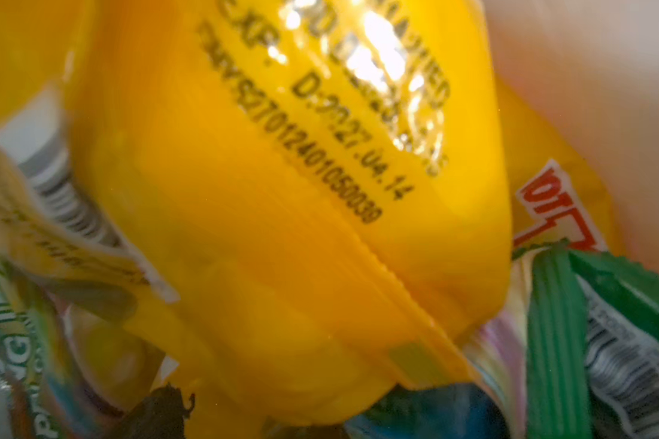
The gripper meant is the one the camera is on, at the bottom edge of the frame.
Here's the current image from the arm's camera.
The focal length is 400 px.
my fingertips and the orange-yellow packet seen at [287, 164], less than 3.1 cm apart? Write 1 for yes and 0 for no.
0
